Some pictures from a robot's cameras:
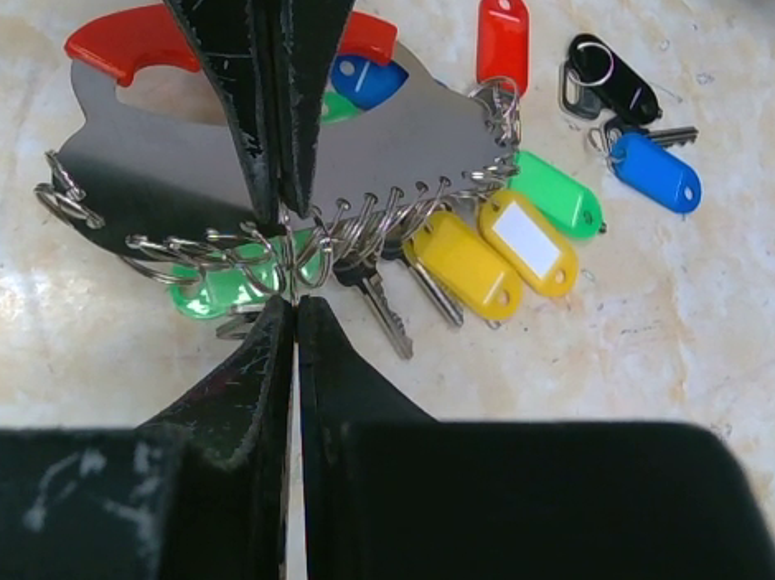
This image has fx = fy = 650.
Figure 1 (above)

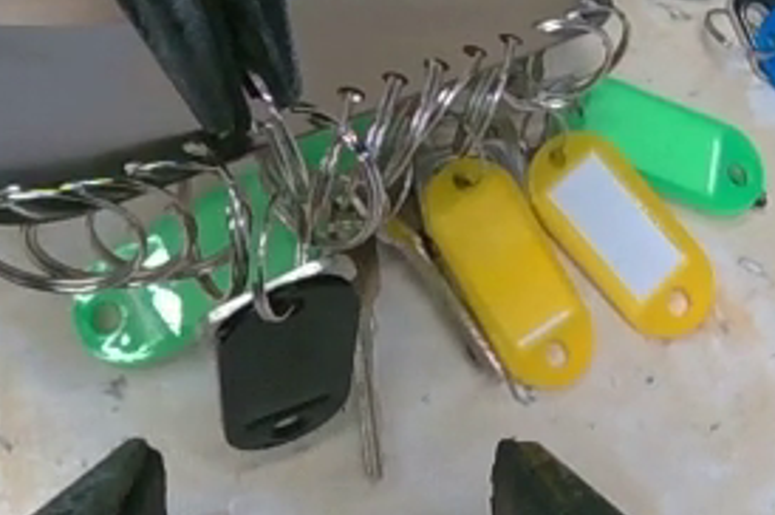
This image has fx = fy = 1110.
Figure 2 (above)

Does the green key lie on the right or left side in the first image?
Right.
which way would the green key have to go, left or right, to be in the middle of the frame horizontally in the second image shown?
Left.
